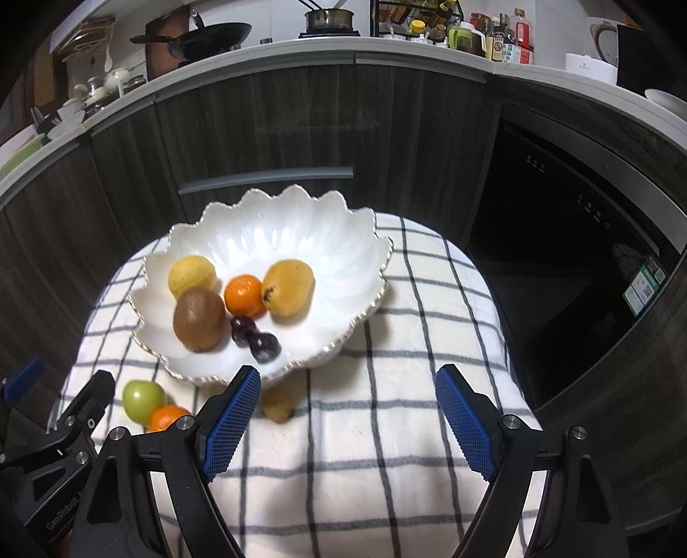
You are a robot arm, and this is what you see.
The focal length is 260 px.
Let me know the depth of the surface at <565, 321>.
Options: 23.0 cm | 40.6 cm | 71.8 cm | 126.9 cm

40.6 cm

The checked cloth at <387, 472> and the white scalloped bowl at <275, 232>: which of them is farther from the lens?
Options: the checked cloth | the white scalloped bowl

the white scalloped bowl

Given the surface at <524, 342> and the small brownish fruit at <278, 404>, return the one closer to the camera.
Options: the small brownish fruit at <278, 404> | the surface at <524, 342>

the small brownish fruit at <278, 404>

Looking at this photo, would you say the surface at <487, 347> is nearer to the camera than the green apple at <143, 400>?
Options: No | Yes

No

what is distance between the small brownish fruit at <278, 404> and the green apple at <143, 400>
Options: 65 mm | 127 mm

127 mm

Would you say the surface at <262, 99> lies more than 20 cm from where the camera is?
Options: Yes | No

Yes

